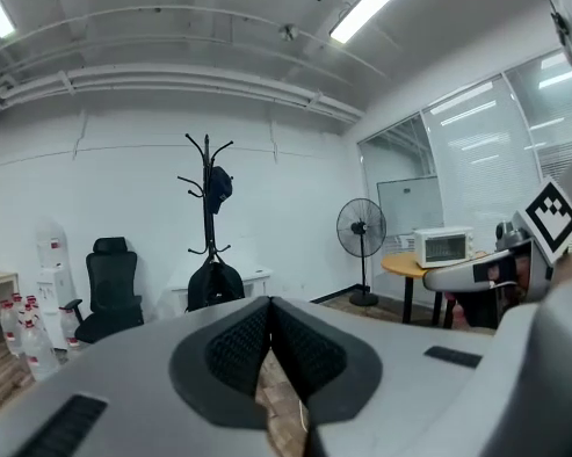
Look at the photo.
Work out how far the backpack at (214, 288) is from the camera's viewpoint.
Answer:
847 millimeters
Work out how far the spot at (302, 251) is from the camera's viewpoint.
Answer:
2289 millimeters
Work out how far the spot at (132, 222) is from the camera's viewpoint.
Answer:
1374 millimeters
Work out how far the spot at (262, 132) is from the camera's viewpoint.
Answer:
2093 millimeters
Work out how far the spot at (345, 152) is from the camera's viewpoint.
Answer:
2760 millimeters
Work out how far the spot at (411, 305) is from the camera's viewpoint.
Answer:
1424 millimeters
